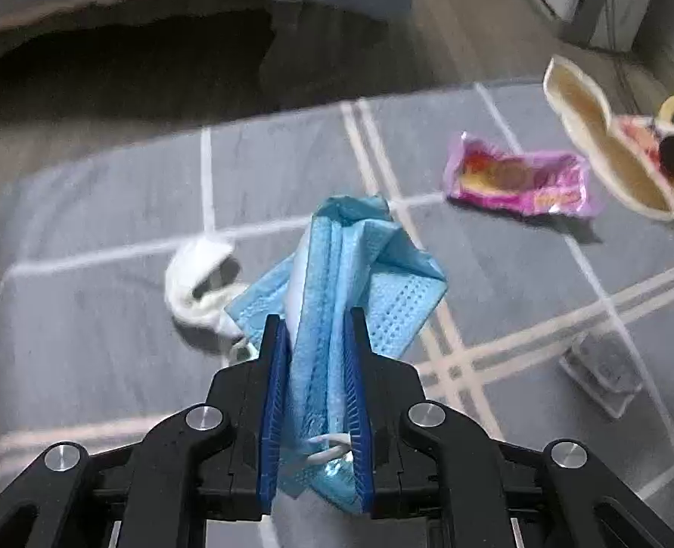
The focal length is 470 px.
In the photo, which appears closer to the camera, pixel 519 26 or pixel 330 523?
pixel 330 523

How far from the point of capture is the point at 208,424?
7.5cm

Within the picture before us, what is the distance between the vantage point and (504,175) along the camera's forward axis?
316 mm

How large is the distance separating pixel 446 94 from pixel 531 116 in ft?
0.266

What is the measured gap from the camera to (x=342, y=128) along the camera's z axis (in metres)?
0.357

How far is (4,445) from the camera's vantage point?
0.211 meters

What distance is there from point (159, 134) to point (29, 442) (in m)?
0.560

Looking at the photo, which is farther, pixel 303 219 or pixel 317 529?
pixel 303 219

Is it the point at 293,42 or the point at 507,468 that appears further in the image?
the point at 293,42

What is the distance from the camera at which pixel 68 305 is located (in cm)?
26.3

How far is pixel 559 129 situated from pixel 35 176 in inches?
17.81

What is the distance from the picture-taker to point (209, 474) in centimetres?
6.9

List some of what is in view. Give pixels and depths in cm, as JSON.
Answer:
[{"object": "shiny pink foil wrapper", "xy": [521, 182], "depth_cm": 31.6}, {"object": "matt woven grey rug", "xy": [135, 319], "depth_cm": 26.4}]

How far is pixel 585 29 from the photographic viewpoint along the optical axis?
2.850 feet

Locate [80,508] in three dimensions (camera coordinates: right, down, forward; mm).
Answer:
(-38, 37, 57)

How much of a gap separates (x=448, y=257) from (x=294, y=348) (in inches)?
8.08

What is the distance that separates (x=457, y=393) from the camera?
0.255 meters

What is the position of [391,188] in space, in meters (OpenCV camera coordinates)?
(0.039, -0.061, 0.329)
